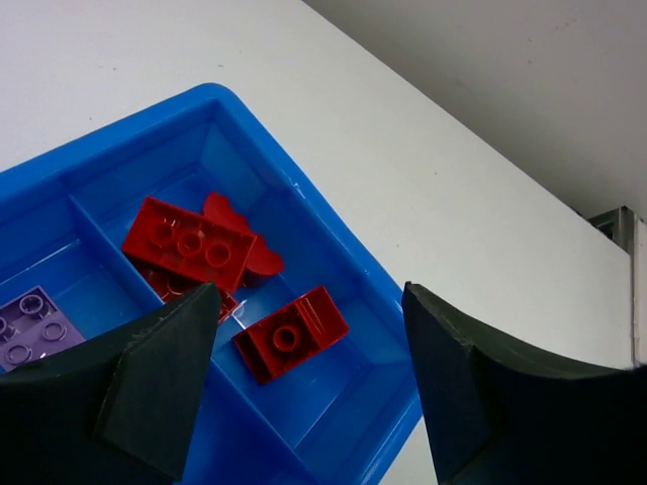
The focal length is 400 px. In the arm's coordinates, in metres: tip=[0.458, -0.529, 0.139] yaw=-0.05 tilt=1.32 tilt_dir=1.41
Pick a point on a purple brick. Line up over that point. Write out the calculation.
Purple brick: at (30, 322)
Where the gripper would land: (255, 333)
Offset right in the picture: about -0.106 m
Offset up in the picture: about -0.001 m
Picture right, in the arm's axes = (cos(yaw), sin(yaw)) = (cos(-0.05), sin(-0.05)) = (0.999, -0.050)
Picture up, in the arm's axes = (-sin(yaw), cos(yaw)) = (0.050, 0.999)
Move = offset right * picture right + offset up * picture up = -0.106 * (0.999, -0.050) + (-0.001) * (0.050, 0.999) = (-0.106, 0.004) m
Goal = tip + move = (0.458, -0.529) + (-0.106, 0.004) = (0.352, -0.525) m
Distance to move = sqrt((-0.106)^2 + 0.004^2) = 0.106 m
Lined up to begin with (within 0.02 m)? 0.106 >= 0.02, so no
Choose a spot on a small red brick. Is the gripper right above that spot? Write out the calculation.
Small red brick: at (293, 333)
Where the gripper would land: (255, 333)
Offset right in the picture: about 0.020 m
Offset up in the picture: about -0.001 m
Picture right, in the arm's axes = (cos(yaw), sin(yaw)) = (cos(-0.05), sin(-0.05)) = (0.999, -0.050)
Picture up, in the arm's axes = (-sin(yaw), cos(yaw)) = (0.050, 0.999)
Move = offset right * picture right + offset up * picture up = 0.020 * (0.999, -0.050) + (-0.001) * (0.050, 0.999) = (0.020, -0.002) m
Goal = tip + move = (0.458, -0.529) + (0.020, -0.002) = (0.478, -0.531) m
Distance to move = sqrt(0.020^2 + (-0.002)^2) = 0.02010 m
Lined up (within 0.02 m)? 0.02010 >= 0.02, so no
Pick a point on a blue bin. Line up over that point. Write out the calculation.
Blue bin: at (349, 248)
Where the gripper would land: (255, 333)
Offset right in the picture: about 0.037 m
Offset up in the picture: about 0.038 m
Picture right, in the arm's axes = (cos(yaw), sin(yaw)) = (cos(-0.05), sin(-0.05)) = (0.999, -0.050)
Picture up, in the arm's axes = (-sin(yaw), cos(yaw)) = (0.050, 0.999)
Move = offset right * picture right + offset up * picture up = 0.037 * (0.999, -0.050) + 0.038 * (0.050, 0.999) = (0.039, 0.036) m
Goal = tip + move = (0.458, -0.529) + (0.039, 0.036) = (0.497, -0.493) m
Distance to move = sqrt(0.039^2 + 0.036^2) = 0.053 m
Lined up to begin with (within 0.02 m)? 0.053 >= 0.02, so no
